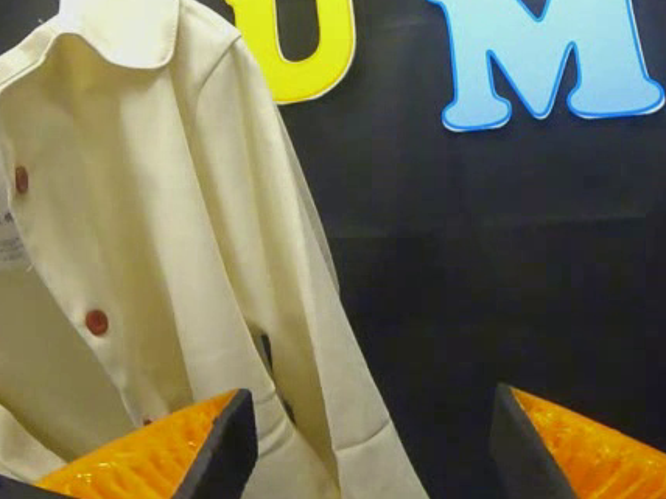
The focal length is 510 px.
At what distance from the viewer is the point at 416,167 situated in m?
0.73

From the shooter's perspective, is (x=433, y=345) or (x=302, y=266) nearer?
(x=302, y=266)

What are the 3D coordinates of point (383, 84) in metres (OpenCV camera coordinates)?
(0.075, -0.285, 0.719)

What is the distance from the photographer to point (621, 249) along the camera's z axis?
652mm

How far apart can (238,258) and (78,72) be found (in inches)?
5.79

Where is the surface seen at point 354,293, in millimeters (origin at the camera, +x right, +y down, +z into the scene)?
(34, 84, 833)

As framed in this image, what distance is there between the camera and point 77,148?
237 millimetres

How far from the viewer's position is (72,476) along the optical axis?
92 millimetres

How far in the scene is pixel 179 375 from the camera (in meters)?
0.28

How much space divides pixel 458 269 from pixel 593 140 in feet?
1.00

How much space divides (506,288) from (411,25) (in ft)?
1.59

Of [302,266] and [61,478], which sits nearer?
[61,478]

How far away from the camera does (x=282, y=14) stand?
2.478 feet

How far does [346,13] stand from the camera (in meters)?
0.71

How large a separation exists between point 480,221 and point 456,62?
27.3cm

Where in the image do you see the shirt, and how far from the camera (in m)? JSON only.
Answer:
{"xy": [77, 237], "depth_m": 0.233}

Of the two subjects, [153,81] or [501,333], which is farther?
[501,333]

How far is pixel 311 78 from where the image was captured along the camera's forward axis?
30.09 inches
